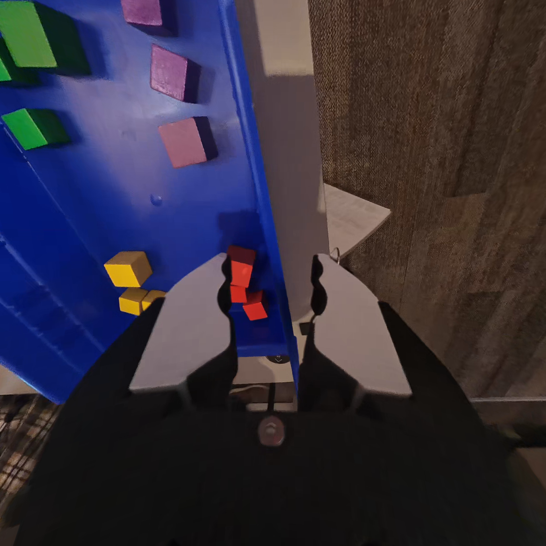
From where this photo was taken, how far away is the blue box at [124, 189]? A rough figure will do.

19 cm

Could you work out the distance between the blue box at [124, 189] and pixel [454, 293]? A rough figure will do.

138 cm

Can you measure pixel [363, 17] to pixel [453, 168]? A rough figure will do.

55 cm

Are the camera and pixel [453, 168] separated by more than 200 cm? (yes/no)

no

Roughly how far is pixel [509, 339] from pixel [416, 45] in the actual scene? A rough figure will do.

148 cm

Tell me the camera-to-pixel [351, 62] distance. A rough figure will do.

68 cm

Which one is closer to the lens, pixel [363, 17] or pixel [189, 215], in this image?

pixel [189, 215]

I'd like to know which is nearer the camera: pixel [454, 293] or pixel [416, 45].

pixel [416, 45]

